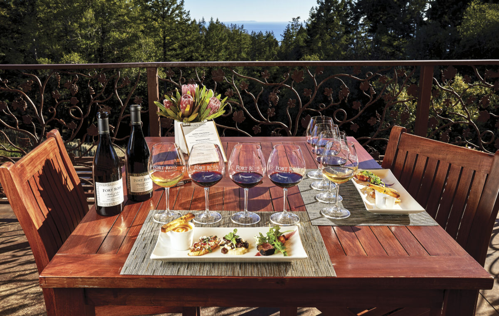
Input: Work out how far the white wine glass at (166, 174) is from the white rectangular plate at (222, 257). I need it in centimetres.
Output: 30.9 centimetres.
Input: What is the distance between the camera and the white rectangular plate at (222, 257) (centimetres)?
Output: 114.9 centimetres.
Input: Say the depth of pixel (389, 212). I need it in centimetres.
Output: 141.0 centimetres.
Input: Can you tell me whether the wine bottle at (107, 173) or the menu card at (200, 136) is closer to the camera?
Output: The wine bottle.
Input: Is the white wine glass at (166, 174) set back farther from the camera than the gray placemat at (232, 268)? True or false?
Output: True.
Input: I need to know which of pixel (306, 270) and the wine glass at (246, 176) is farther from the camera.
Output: The wine glass at (246, 176).
